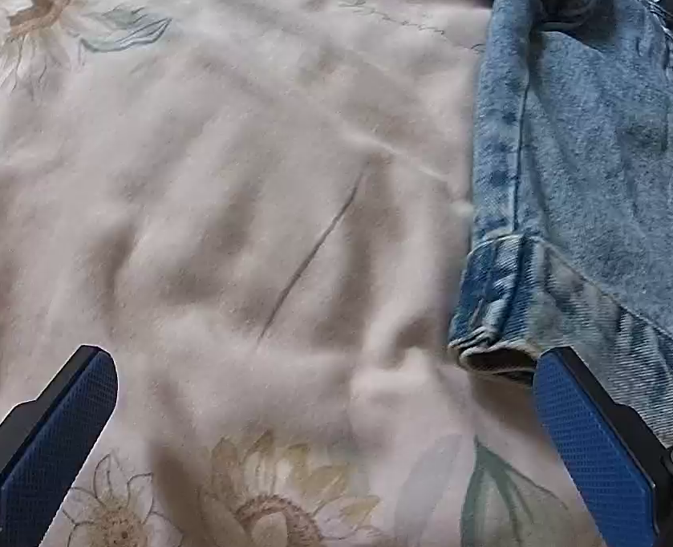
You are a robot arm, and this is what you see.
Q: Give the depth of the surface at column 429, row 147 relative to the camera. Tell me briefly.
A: 17.1 centimetres, roughly.
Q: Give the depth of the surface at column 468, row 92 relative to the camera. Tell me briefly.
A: 18.5 centimetres, roughly.
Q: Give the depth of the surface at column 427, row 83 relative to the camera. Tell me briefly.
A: 18.5 centimetres, roughly.
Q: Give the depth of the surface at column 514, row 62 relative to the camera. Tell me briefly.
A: 18.3 centimetres, roughly.
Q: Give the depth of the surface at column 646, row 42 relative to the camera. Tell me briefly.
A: 22.7 centimetres, roughly.
